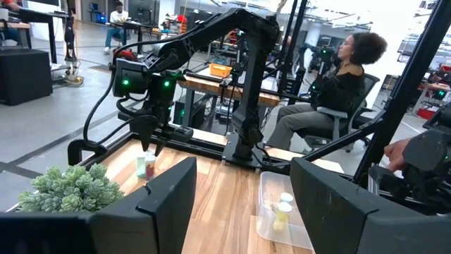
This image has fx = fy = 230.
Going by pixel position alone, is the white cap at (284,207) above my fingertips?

No.

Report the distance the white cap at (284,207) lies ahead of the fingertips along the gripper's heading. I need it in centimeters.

28.4cm more.

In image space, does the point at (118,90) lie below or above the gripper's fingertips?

The point at (118,90) appears above the gripper's fingertips in the image.

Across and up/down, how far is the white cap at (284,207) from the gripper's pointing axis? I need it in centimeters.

Move 10.5cm to the right and 25.1cm down.

